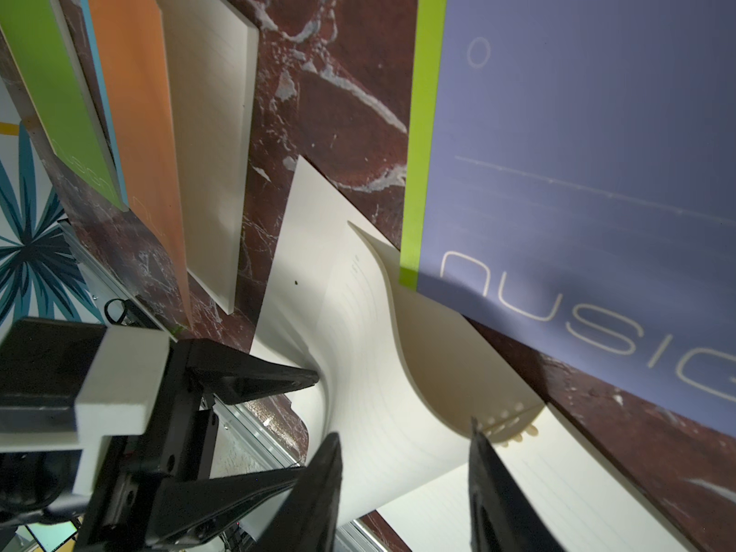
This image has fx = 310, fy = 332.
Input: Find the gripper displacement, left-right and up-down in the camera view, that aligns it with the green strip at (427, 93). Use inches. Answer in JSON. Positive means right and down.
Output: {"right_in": 0, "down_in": -4}
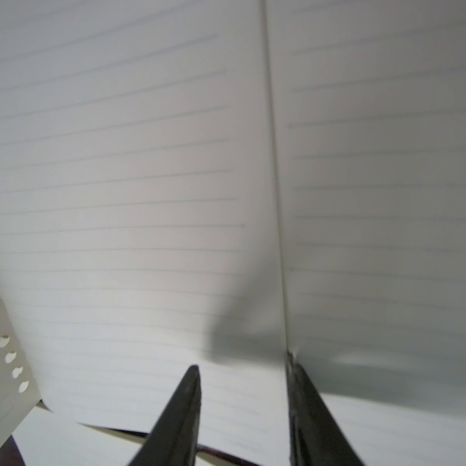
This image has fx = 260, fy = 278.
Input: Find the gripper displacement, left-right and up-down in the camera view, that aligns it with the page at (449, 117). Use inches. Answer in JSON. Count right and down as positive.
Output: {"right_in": 2, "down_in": -3}
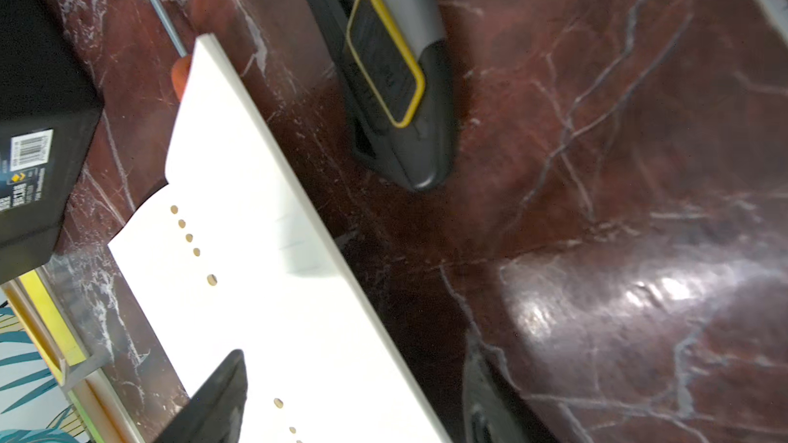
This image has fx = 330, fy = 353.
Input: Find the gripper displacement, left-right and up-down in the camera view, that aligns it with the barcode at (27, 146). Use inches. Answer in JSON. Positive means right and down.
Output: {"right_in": -8, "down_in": -1}
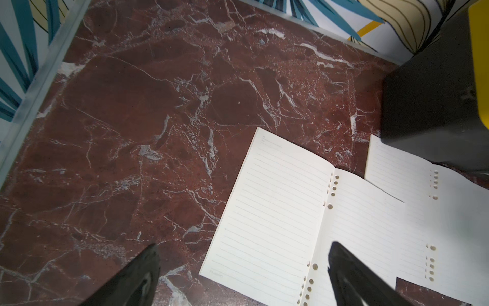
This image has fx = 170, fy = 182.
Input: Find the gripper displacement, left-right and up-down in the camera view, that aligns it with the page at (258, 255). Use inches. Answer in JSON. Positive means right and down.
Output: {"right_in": 1, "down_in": 6}
